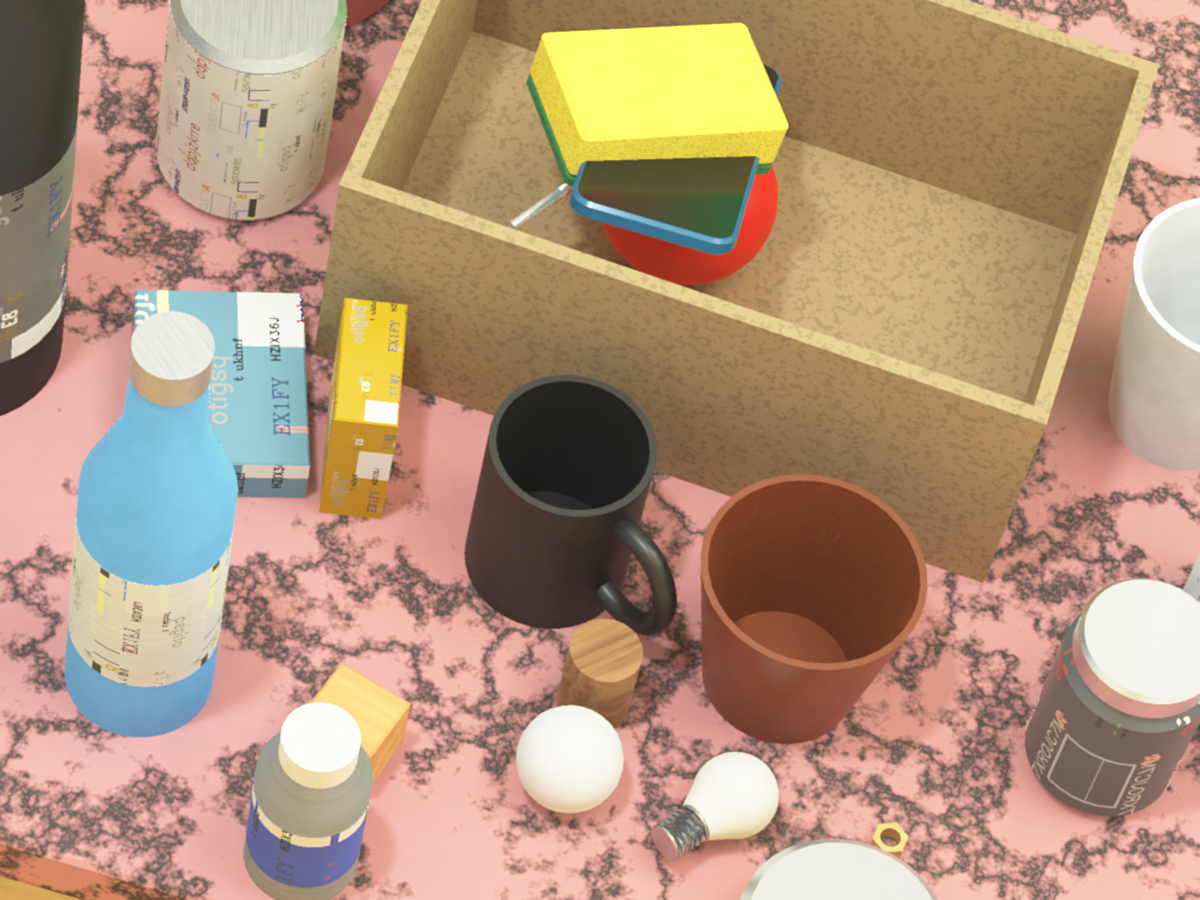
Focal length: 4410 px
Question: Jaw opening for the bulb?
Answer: 3 cm

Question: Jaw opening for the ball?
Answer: 4 cm

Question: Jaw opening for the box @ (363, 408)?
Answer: 3 cm

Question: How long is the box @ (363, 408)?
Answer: 9 cm

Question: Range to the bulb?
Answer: 175 cm

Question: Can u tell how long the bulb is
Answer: 5 cm

